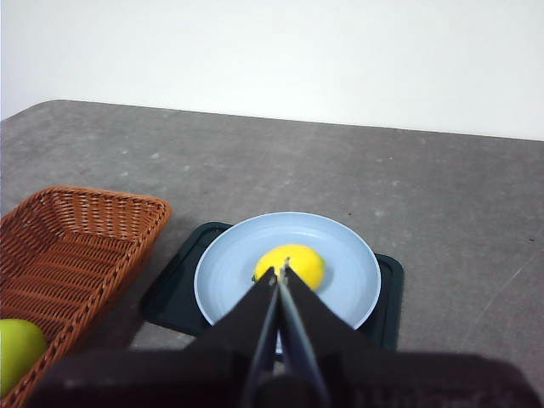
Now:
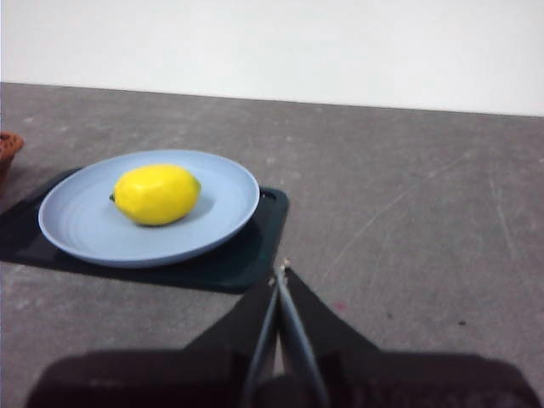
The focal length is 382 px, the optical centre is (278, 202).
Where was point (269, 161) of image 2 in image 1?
[377, 214]
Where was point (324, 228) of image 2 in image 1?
[442, 308]
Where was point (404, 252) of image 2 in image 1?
[525, 347]
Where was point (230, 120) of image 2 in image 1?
[334, 156]
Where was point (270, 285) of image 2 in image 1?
on the gripper
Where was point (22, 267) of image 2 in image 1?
[183, 335]
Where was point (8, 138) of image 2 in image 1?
[159, 207]
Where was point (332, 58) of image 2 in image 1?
[441, 87]
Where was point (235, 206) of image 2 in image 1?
[354, 279]
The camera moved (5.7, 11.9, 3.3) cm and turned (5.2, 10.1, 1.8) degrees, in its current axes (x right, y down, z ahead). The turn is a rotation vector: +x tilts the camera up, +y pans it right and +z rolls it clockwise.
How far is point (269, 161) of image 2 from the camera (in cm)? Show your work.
Same point in image 1: (377, 214)
Lens distortion: small
Without the rotation = (377, 214) rotated by (-5.2, -10.1, -1.8) degrees = (309, 246)
Shift in y = 246 - 161 = 85 px
Pixels from centre = 246 - 202 = 44 px
Depth = (focal length * move down - pixels from centre * move ahead) / shift = (382 * 11.9 - 44 * 3.3) / 85 = (4545.8 - 145.2) / 85 = 4400.6 / 85 = 51.8 cm
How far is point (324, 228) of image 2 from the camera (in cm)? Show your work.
Same point in image 1: (442, 308)
Lens distortion: small
Without the rotation = (442, 308) rotated by (-5.2, -10.1, -1.8) degrees = (374, 335)
Shift in y = 335 - 228 = 107 px
Pixels from centre = 335 - 202 = 133 px
Depth = (focal length * move down - pixels from centre * move ahead) / shift = (382 * 11.9 - 133 * 3.3) / 107 = (4545.8 - 438.9) / 107 = 4106.9 / 107 = 38.4 cm
